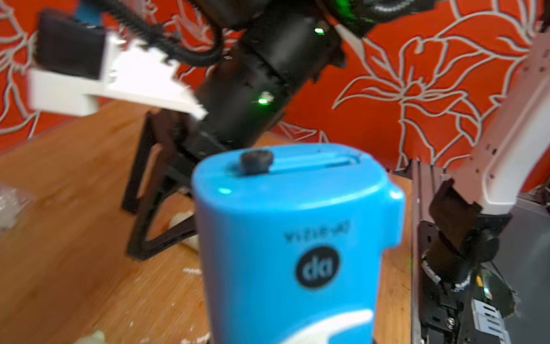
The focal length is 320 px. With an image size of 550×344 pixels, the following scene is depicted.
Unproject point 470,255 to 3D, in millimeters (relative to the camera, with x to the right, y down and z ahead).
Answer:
(265, 105, 419)

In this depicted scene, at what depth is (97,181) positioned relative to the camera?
1.836ft

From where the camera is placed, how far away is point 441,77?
2.105 feet

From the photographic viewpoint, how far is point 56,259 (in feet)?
1.425

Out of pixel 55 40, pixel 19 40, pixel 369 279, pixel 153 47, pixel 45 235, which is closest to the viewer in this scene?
pixel 369 279

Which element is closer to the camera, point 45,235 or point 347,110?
point 45,235

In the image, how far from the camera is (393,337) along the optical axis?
39.7 cm

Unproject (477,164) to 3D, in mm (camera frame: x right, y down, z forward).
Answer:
(245, -8, 374)

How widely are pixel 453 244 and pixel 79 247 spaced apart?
0.513 m

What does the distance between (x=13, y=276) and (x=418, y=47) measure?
740 mm

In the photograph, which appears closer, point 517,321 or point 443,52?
point 517,321

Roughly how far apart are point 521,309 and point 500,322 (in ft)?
0.156

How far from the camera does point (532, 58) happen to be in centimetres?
30.9

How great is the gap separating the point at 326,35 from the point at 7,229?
0.501 metres

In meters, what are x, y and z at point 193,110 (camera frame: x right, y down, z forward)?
(-0.051, -0.037, 0.204)

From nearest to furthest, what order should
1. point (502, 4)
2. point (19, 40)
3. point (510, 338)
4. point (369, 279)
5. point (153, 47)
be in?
point (369, 279)
point (153, 47)
point (510, 338)
point (502, 4)
point (19, 40)

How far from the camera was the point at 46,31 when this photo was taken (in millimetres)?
160

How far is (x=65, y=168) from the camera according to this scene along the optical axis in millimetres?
577

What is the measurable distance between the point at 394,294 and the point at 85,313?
0.393m

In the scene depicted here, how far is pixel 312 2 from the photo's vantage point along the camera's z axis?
200 millimetres

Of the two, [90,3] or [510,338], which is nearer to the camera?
[90,3]

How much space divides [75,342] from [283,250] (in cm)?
40.6

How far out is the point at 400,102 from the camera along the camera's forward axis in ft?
2.282
